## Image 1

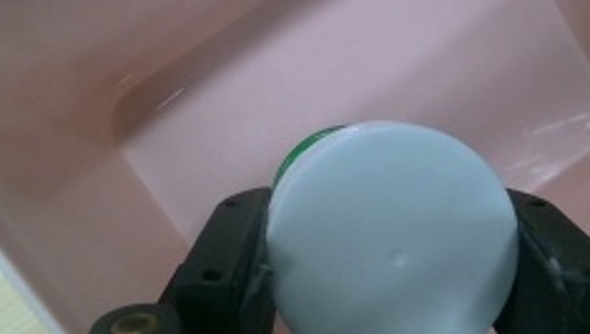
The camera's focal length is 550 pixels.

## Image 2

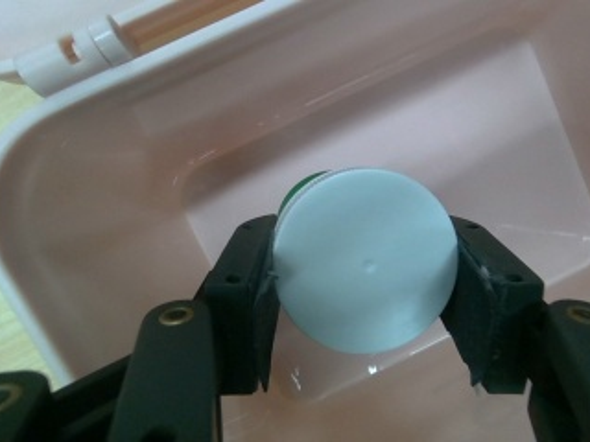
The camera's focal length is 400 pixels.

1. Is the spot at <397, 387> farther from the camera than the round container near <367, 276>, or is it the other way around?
spot at <397, 387>
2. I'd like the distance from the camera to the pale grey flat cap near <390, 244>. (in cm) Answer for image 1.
8.4
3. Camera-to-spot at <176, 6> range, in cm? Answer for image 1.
21.4
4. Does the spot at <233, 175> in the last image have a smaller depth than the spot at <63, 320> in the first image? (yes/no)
no
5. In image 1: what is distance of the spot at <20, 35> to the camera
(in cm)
15.1
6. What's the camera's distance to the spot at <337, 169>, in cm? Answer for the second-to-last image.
8.5
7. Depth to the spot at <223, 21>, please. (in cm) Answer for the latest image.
8.3
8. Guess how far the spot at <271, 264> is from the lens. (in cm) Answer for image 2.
8.8
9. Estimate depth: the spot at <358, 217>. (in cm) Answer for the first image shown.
8.4
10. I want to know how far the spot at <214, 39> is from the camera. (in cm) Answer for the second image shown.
8.4
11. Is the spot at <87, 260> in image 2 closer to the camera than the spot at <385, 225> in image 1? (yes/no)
no
